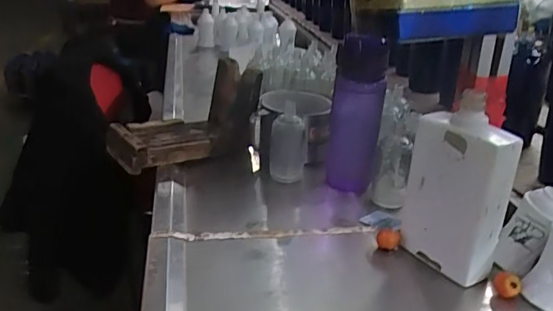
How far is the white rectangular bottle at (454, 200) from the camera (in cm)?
58.4
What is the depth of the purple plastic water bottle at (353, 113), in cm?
76.2
